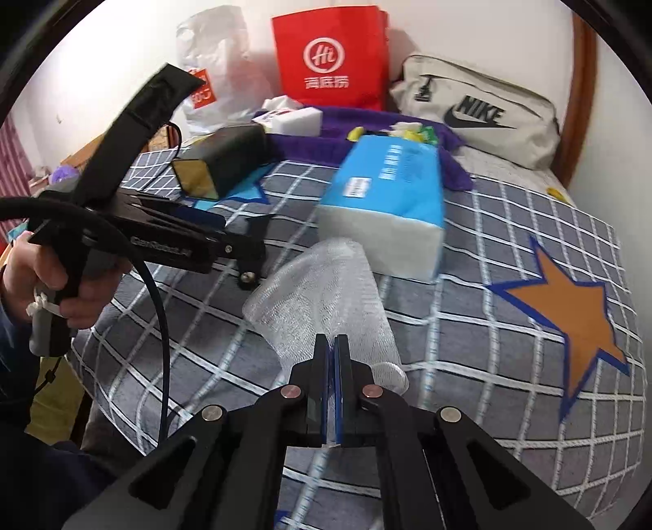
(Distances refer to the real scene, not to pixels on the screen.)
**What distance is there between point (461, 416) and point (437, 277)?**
About 13 centimeters

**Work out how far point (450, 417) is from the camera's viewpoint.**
About 6 centimeters

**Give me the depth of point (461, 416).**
About 6 centimeters

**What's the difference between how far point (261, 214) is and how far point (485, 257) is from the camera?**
About 5 centimeters

